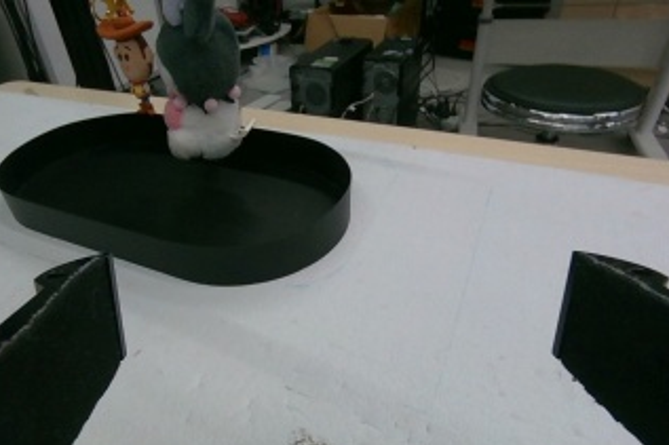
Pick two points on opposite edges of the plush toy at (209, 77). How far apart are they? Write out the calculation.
True size ≈ 5.2 cm
Opposite edges: (165, 81), (237, 75)
Apparent size = √((237 − 165)² + (81 − 75)²) = 72 px
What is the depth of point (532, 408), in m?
0.200
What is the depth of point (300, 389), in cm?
21.7
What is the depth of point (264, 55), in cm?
271.7
